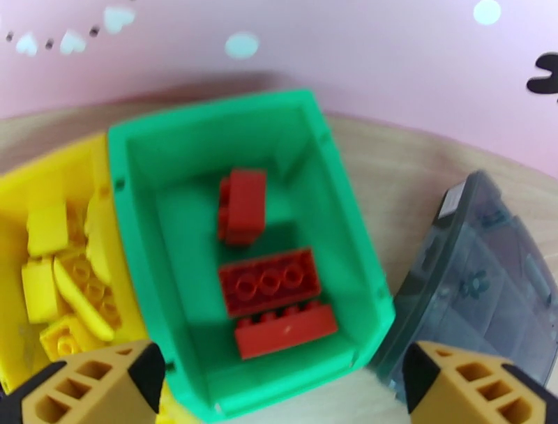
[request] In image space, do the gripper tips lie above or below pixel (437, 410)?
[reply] Above.
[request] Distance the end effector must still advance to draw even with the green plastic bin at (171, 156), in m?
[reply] 0.107 metres.
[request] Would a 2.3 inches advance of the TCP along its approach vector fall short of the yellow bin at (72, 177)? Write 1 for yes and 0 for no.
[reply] 1
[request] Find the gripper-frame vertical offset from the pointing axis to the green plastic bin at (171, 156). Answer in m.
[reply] 0.041 metres up.
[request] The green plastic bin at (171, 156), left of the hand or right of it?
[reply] Left.
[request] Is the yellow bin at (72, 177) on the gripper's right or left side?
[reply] Left.
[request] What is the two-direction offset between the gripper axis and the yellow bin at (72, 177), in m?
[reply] 0.126 metres left, 0.042 metres up.
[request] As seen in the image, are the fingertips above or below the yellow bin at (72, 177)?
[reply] Below.
